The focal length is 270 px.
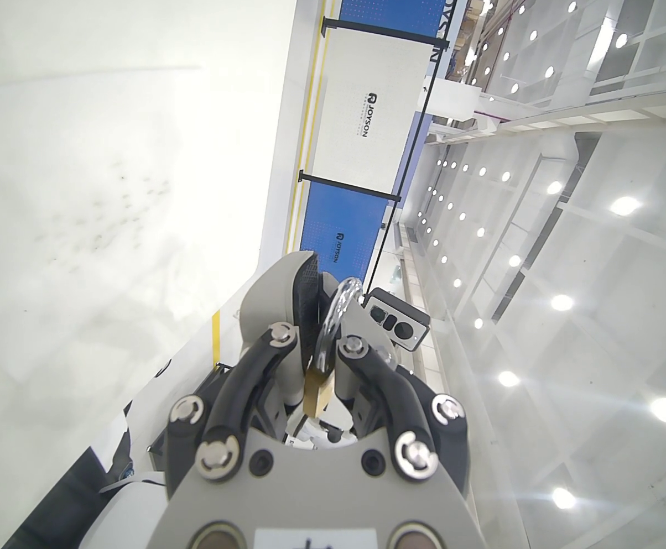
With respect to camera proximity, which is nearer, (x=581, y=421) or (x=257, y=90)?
(x=257, y=90)

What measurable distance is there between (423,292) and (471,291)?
2.022 m

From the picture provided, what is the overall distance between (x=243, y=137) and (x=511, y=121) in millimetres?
12124

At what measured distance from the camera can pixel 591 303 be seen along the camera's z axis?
689.2 cm

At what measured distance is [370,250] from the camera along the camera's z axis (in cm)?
327.2

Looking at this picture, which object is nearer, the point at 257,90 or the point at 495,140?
the point at 257,90

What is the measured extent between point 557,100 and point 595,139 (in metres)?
1.636

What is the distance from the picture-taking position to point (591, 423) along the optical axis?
604.9 cm

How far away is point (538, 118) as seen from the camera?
7.812 metres

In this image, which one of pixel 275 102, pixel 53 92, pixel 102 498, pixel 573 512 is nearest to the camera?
pixel 53 92

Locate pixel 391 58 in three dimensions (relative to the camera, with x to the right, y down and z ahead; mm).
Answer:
(541, -1978, 2382)

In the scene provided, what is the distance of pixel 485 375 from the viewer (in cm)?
879.2

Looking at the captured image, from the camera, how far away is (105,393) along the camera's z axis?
29.0 centimetres

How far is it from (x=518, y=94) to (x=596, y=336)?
8.611 metres

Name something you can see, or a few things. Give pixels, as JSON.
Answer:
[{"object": "shackle", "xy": [342, 299]}]

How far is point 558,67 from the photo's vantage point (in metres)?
8.004

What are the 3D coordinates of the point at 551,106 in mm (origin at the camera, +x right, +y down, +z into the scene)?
(6844, -5251, 7979)

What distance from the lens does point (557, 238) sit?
810.6 cm
